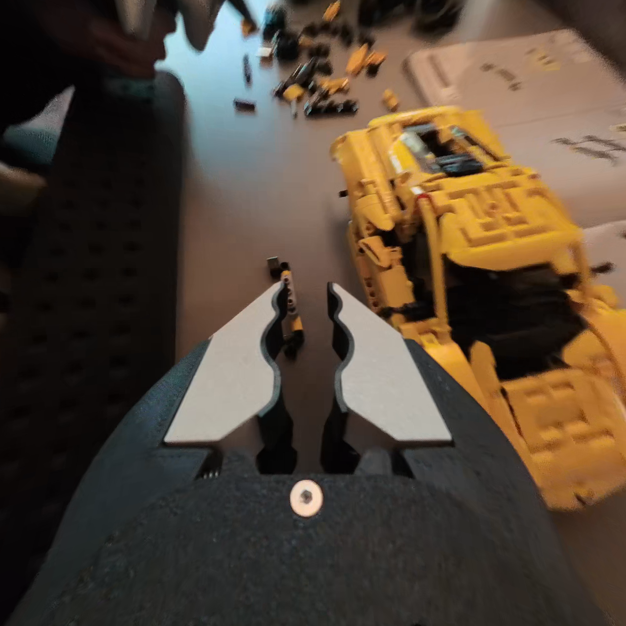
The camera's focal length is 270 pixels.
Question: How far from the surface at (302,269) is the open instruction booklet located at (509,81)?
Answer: 30.4 centimetres

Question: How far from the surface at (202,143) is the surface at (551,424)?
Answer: 34.4 centimetres

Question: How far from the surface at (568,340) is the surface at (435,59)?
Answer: 32.8 centimetres

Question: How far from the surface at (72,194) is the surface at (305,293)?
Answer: 20.0 centimetres

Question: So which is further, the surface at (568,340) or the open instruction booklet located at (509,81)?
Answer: the open instruction booklet located at (509,81)

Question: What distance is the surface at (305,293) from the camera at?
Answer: 20.1 centimetres

